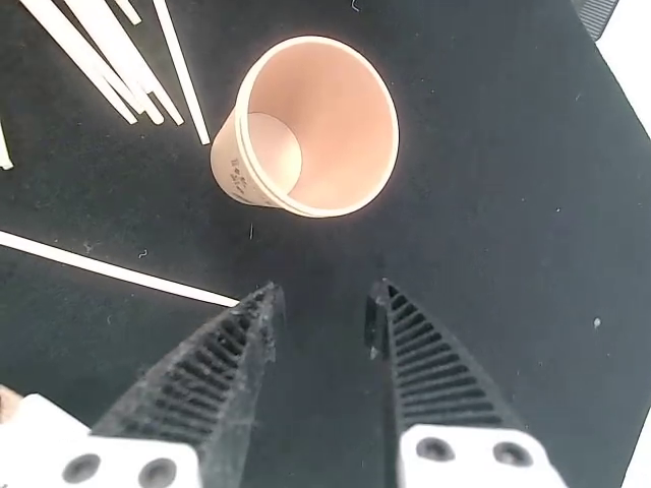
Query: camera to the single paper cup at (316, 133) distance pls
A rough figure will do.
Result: 266mm
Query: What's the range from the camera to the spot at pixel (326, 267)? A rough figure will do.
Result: 307mm
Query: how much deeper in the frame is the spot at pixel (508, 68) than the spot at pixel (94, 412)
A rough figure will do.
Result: 145mm
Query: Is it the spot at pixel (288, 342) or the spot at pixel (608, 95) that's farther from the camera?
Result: The spot at pixel (608, 95)
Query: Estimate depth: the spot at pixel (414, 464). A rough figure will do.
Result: 75mm
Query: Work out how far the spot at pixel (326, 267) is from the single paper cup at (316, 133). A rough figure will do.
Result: 91mm
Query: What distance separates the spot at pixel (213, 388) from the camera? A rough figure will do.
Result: 97mm
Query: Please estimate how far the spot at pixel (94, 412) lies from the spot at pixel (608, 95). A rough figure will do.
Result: 509mm
